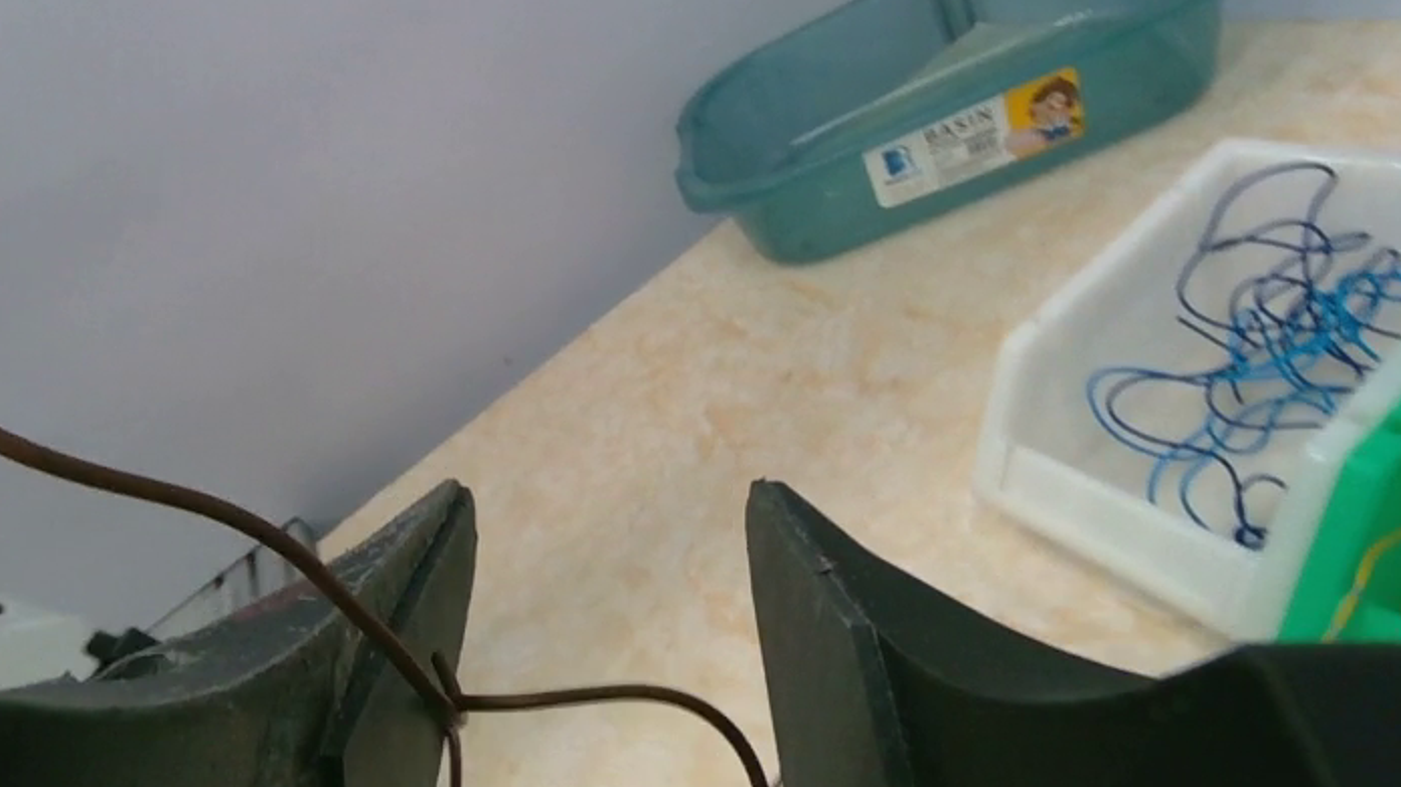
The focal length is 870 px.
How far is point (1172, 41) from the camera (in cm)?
48.7
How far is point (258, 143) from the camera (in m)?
0.60
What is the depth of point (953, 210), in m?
0.56
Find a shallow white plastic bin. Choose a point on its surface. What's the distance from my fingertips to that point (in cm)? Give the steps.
Where the fingertips would meet: pixel (615, 496), depth ~ 14.9 cm
Shallow white plastic bin: pixel (1061, 476), depth ~ 32.6 cm
Forward = object depth - fingertip depth = 32.6 - 14.9 = 17.7 cm
Right of the fingertips ~ 16.3 cm
Down from the fingertips ~ 1.7 cm
Straight-line distance = sqrt(forward**2 + right**2 + down**2) = sqrt(17.7**2 + 16.3**2 + 1.7**2) = 24.1 cm
